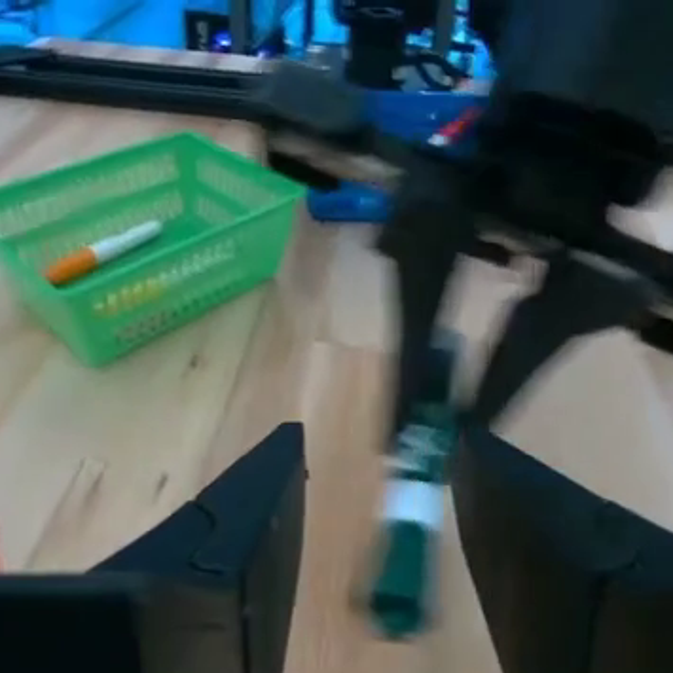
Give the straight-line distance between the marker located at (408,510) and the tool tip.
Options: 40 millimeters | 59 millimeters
59 millimeters
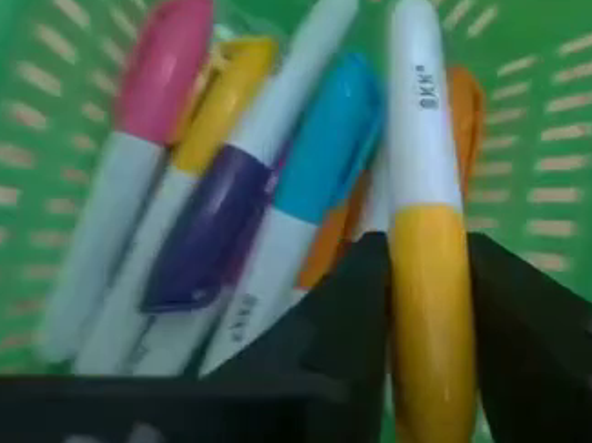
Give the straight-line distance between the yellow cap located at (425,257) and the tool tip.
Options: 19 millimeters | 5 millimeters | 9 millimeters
19 millimeters
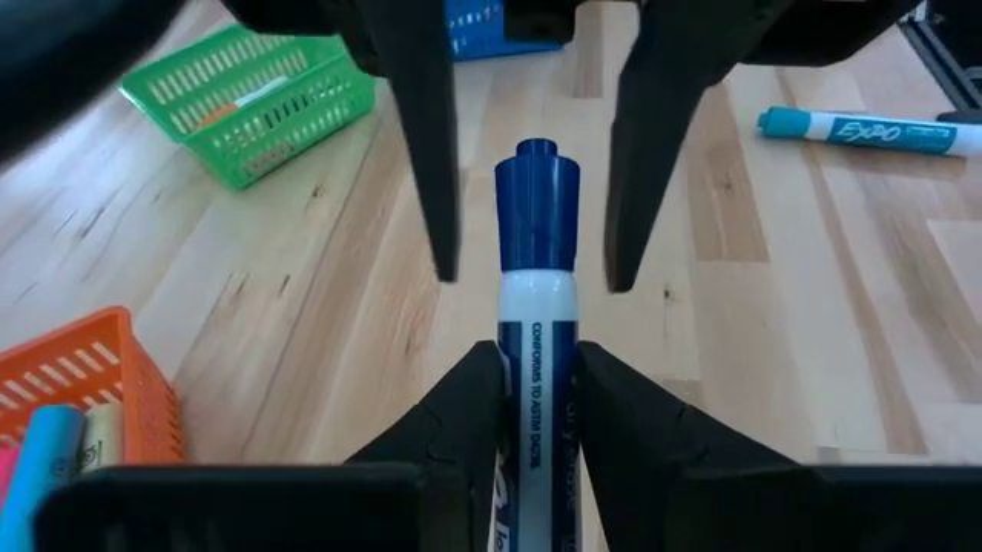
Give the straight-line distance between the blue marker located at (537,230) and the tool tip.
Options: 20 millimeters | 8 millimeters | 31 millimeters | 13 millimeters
31 millimeters
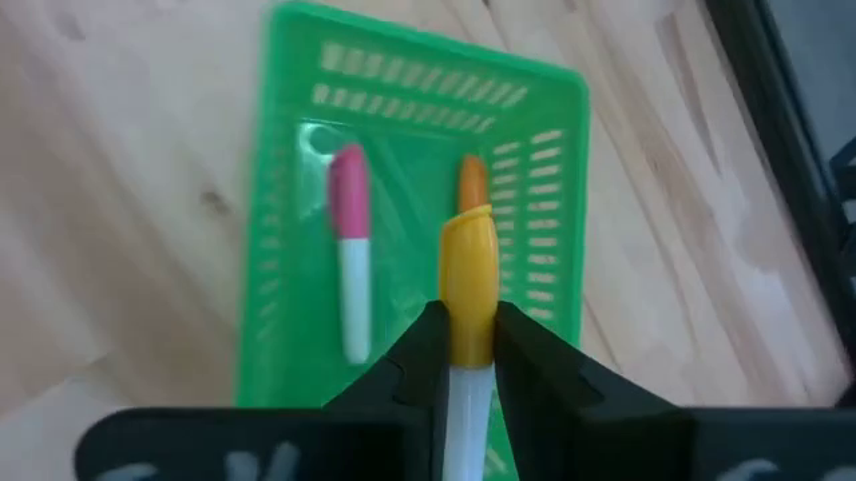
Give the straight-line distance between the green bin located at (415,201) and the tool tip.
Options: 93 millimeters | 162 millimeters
93 millimeters
